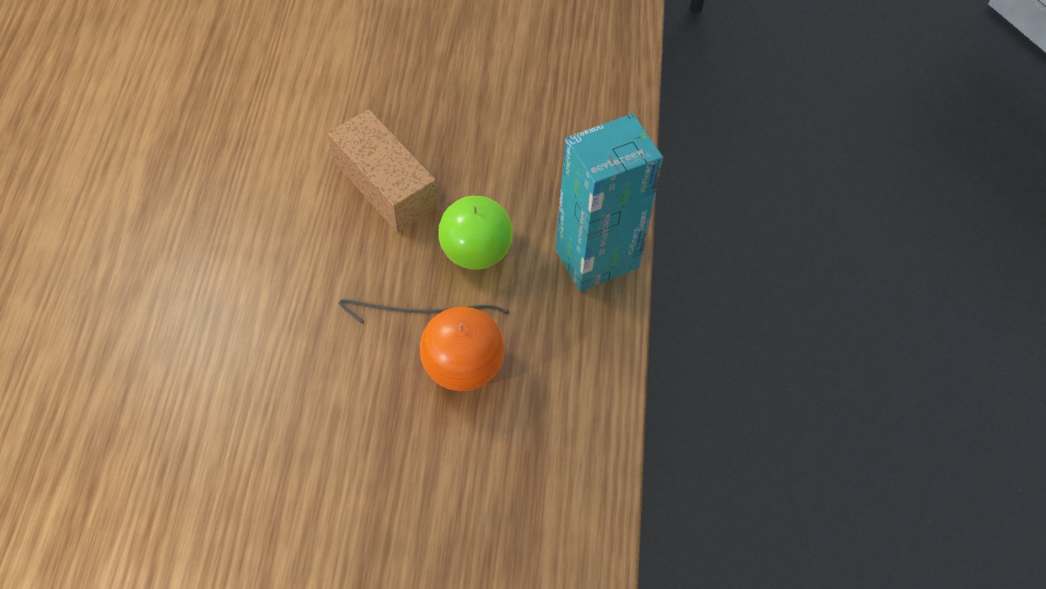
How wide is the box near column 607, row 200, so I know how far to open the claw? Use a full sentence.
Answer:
To fit around the box near column 607, row 200, the fingers should spread 0.091 m.
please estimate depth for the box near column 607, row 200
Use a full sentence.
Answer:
The distance from the camera to the box near column 607, row 200 is 1.034 m.
